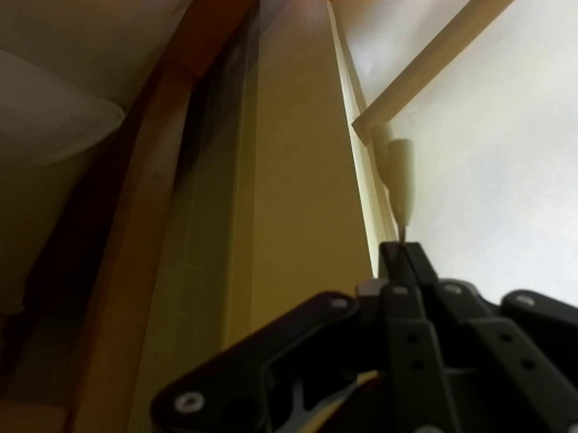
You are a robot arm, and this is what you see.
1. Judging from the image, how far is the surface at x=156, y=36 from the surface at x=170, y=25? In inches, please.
Approximately 1.3 inches.
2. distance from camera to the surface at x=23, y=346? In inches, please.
The surface at x=23, y=346 sits about 48.0 inches away.
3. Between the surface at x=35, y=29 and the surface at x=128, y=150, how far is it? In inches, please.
Roughly 9.0 inches in a straight line.
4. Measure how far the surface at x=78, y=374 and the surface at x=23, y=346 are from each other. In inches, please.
39.6 inches
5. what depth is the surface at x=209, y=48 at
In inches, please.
The depth is 25.6 inches.
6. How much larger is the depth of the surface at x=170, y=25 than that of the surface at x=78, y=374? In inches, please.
The gap is 13.3 inches.
